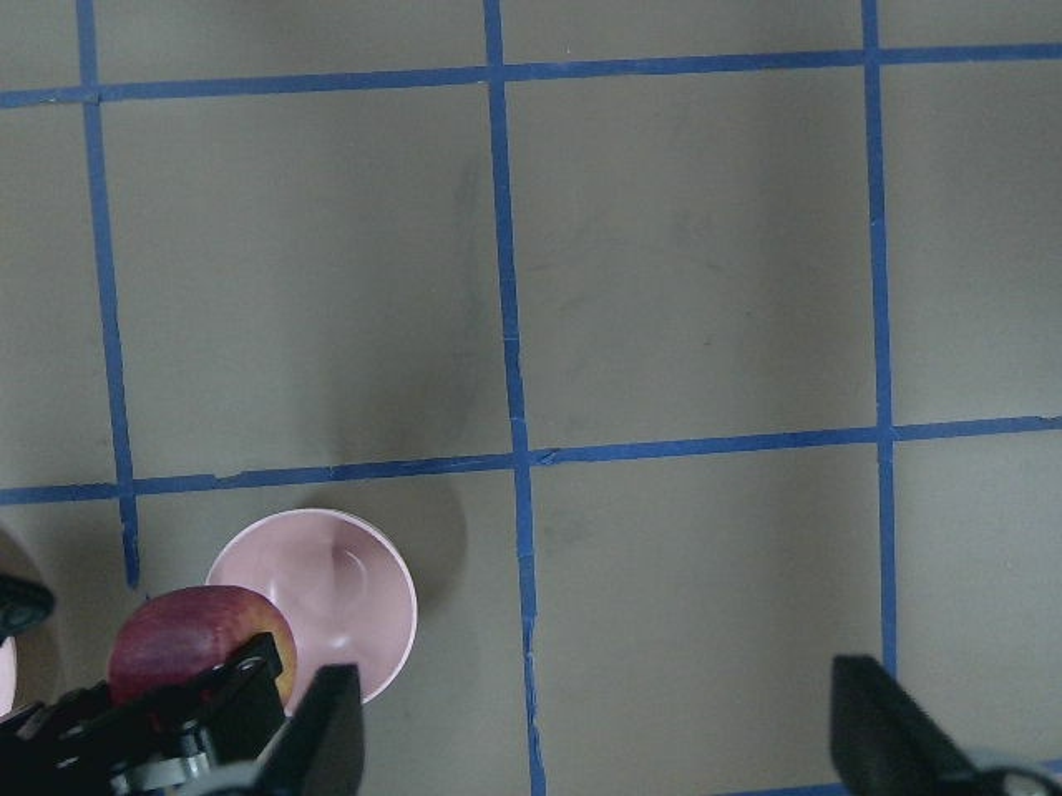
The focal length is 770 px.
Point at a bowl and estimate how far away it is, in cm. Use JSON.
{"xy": [337, 579], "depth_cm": 48.3}
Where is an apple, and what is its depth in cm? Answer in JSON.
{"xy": [186, 630], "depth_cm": 33.7}
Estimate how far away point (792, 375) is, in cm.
48.9
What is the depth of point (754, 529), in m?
0.494
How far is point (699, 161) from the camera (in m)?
0.476
